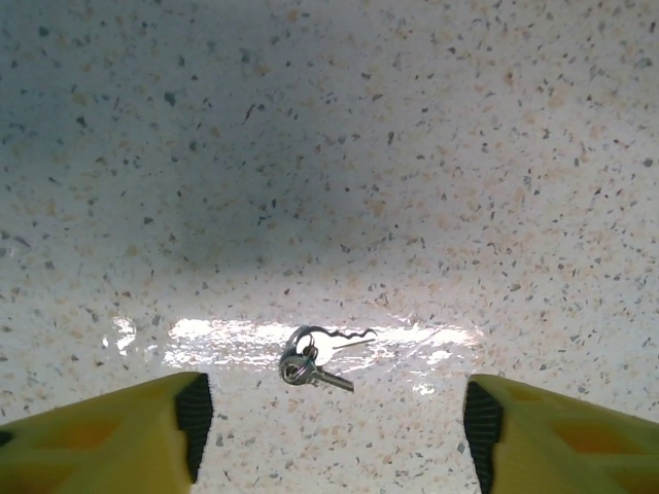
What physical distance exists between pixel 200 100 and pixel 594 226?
0.504ft

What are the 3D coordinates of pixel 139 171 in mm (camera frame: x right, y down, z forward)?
(-61, -24, 129)

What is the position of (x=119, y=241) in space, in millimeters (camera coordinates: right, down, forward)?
(-69, -2, 132)

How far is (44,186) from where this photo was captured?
0.13 meters

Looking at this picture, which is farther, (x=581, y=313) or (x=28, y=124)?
(x=581, y=313)

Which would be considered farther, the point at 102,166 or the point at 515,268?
the point at 515,268

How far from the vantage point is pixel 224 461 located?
15.4 centimetres

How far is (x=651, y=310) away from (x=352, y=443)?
5.43 inches

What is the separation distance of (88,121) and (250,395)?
10.9cm

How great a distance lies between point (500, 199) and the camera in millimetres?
149

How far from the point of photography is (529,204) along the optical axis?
5.93 inches

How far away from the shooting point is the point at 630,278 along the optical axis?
0.16 m

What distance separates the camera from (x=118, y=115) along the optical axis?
0.12m

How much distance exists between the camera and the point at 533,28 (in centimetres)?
13.7

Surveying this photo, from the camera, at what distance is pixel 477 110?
14.0 centimetres

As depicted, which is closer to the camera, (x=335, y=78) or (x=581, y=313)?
(x=335, y=78)

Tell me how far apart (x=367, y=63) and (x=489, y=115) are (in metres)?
0.05
